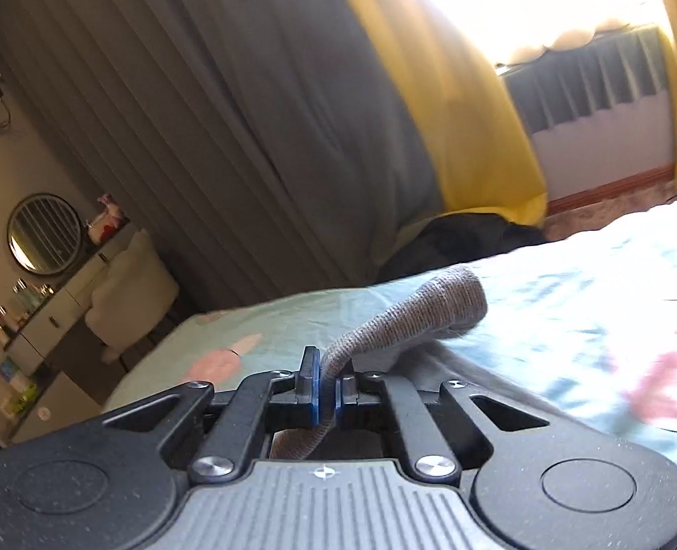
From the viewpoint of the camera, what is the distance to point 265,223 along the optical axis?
135.4 cm

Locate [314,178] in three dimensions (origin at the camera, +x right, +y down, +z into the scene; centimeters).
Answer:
(-7.5, -30.3, 114.9)

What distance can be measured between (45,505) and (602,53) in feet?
3.748

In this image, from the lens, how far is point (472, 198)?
105.1 centimetres

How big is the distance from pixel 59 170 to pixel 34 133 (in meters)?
0.331

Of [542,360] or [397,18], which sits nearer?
[542,360]

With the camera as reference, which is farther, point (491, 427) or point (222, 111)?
point (222, 111)

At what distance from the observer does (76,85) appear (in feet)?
4.089

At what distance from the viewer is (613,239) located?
0.996ft

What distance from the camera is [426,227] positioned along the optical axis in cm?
106.5

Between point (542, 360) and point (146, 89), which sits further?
point (146, 89)

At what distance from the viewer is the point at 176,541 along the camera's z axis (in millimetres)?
39

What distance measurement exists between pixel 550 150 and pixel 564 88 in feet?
0.633

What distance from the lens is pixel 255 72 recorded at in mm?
962

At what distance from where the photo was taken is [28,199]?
152.8cm

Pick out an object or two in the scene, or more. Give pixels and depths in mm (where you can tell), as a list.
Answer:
- round mirror [44, 234]
- pants [421, 315]
- sheet [572, 310]: 277 mm

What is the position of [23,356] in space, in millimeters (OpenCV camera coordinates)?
(-1374, 366, 1187)

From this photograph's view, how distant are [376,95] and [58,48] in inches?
59.50
